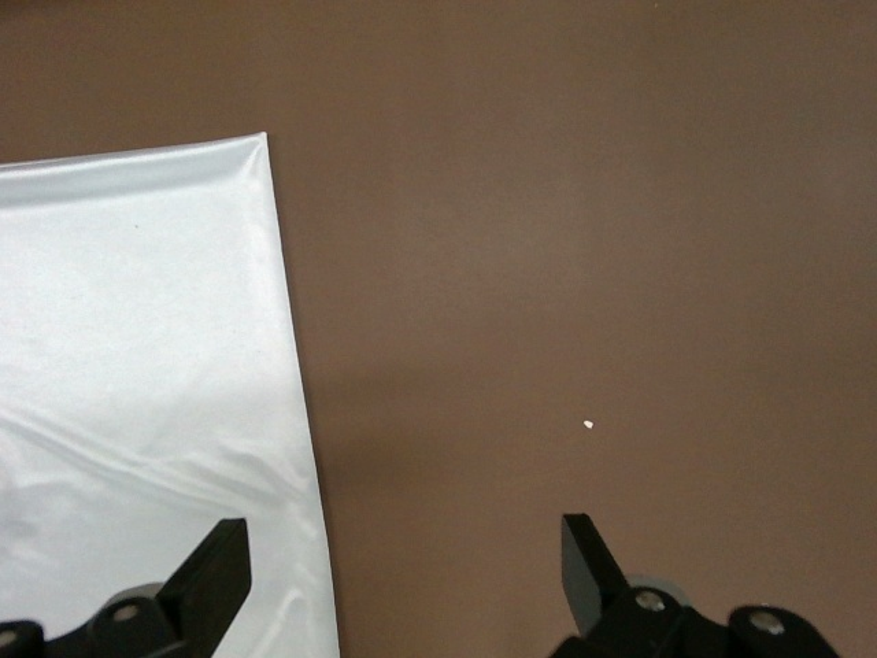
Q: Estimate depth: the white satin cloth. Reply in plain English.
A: Depth: 0.562 m.
